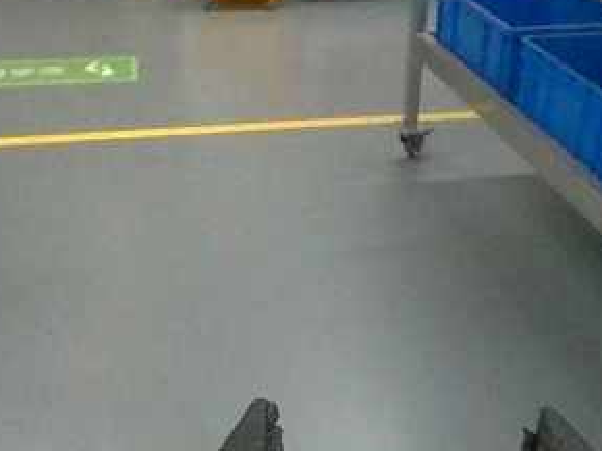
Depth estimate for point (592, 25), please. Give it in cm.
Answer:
187
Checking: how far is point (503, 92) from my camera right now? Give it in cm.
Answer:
190
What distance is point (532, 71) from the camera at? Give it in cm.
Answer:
175
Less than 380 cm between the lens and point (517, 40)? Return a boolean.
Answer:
true
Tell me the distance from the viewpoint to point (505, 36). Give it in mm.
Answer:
1855
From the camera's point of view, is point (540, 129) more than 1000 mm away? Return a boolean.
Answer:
true
